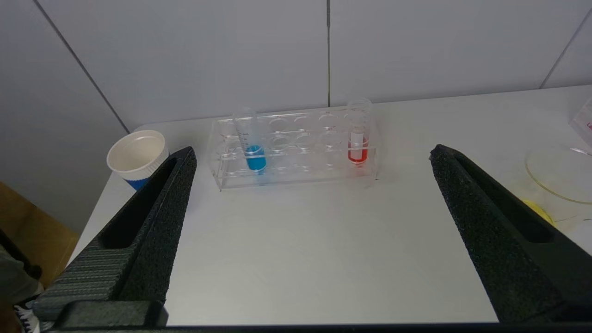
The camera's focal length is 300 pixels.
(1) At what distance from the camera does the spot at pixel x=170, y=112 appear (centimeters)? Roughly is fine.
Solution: The spot at pixel x=170, y=112 is at a depth of 58 centimeters.
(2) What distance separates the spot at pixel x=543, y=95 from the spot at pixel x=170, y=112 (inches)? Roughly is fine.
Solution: The Euclidean distance from the spot at pixel x=543, y=95 to the spot at pixel x=170, y=112 measures 27 inches.
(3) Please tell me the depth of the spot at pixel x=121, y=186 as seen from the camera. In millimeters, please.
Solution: In this image, the depth of the spot at pixel x=121, y=186 is roughly 523 millimeters.
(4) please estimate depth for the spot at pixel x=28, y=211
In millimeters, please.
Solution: The distance between the lens and the spot at pixel x=28, y=211 is 1518 millimeters.
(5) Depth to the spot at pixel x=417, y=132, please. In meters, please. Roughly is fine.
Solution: From the viewpoint of this photo, the spot at pixel x=417, y=132 is 0.54 meters away.
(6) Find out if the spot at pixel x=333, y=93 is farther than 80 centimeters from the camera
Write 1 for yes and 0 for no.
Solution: 0
